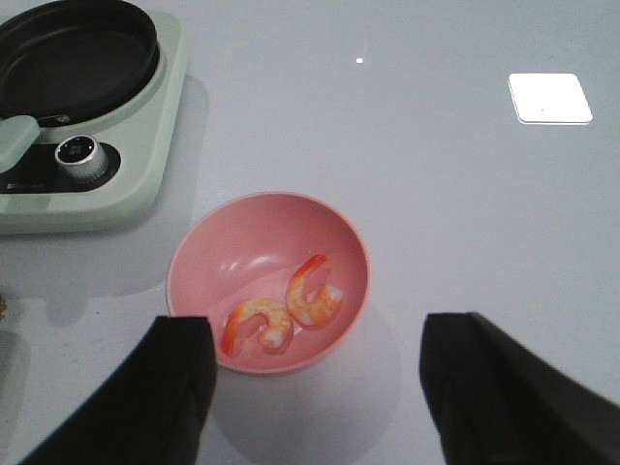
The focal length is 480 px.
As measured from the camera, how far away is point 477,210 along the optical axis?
40.8cm

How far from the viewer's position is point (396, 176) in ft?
1.424

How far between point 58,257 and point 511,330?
14.20 inches

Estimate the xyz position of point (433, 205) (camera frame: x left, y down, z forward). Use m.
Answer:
(-0.109, -0.013, 0.413)

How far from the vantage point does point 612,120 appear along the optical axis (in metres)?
0.461

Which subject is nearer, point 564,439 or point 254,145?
point 564,439

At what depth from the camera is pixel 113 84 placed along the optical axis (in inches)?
17.13

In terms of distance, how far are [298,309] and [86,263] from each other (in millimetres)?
183

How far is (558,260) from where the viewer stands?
0.378 m

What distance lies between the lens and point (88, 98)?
0.396 metres

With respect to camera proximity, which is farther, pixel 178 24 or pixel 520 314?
pixel 178 24

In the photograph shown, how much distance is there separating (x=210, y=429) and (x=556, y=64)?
0.488 meters

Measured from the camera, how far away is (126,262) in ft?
1.295

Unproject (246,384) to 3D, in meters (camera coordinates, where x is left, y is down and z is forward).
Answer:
(0.043, 0.115, 0.337)

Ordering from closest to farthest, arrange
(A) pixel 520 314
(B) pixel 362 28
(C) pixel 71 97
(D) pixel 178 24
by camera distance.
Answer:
(A) pixel 520 314
(C) pixel 71 97
(D) pixel 178 24
(B) pixel 362 28

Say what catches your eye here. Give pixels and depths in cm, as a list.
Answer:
- pink bowl [243,233]: 36.6 cm

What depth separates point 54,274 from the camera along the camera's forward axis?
0.390 meters

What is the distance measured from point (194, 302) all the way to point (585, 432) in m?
0.289
